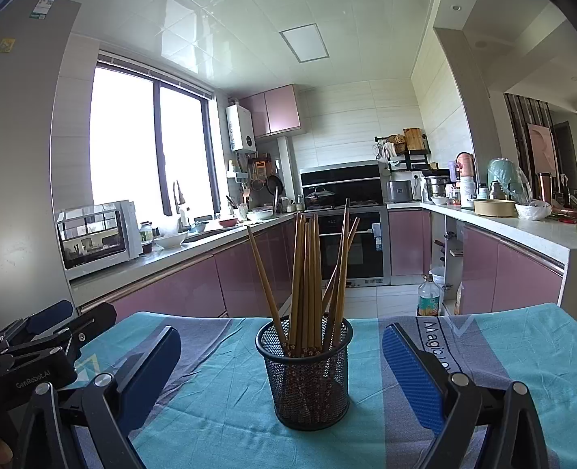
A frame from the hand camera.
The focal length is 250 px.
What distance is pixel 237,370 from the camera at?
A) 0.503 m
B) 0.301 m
B

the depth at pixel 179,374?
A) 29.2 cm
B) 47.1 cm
A

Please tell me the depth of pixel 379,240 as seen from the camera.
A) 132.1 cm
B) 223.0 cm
B

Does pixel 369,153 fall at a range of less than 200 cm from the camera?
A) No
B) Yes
A

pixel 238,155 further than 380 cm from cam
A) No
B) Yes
A

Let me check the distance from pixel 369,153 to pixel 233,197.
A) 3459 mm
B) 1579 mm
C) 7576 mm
B

